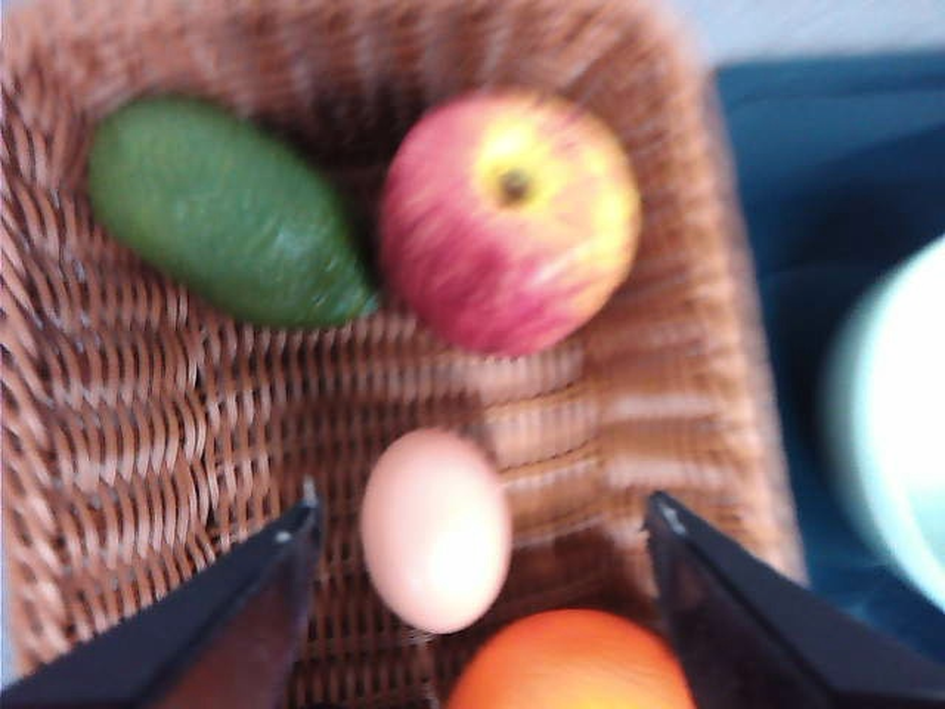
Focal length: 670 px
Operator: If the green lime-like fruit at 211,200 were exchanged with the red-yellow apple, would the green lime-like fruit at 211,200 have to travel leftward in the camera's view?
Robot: No.
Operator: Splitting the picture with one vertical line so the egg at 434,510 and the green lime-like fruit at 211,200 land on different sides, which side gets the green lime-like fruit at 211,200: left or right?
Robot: Left.
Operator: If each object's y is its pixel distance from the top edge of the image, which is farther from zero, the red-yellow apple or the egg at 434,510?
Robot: The egg.
